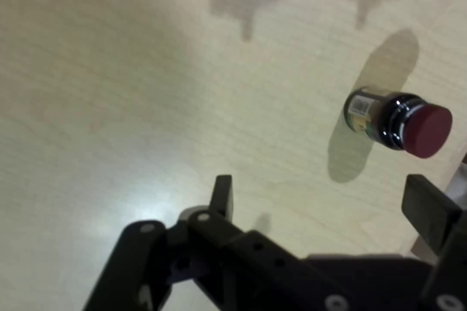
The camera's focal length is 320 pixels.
How long is the dark bottle at pixel [403, 122] physically?
A) 96 mm
B) 50 mm
-> A
Is the width of the dark bottle at pixel [403, 122] above 20 mm?
A) Yes
B) No
-> A
How far back from the lens is the dark red lid at pixel [430, 121]?
A) 432 mm
B) 227 mm
-> B
Estimate the distance from the camera to the dark bottle at pixel [403, 122].
A) 141 mm
B) 235 mm
C) 84 mm
D) 394 mm
-> B
